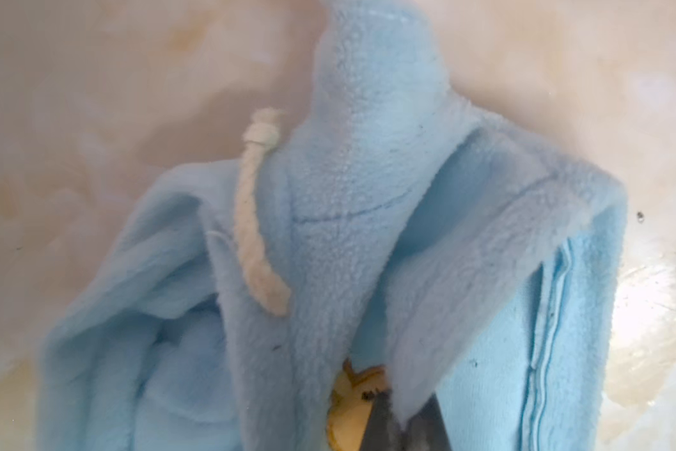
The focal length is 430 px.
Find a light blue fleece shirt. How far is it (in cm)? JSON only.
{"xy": [390, 203], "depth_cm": 9.3}
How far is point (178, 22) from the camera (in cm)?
13.4
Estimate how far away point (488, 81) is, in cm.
13.2
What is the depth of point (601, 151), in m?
0.133
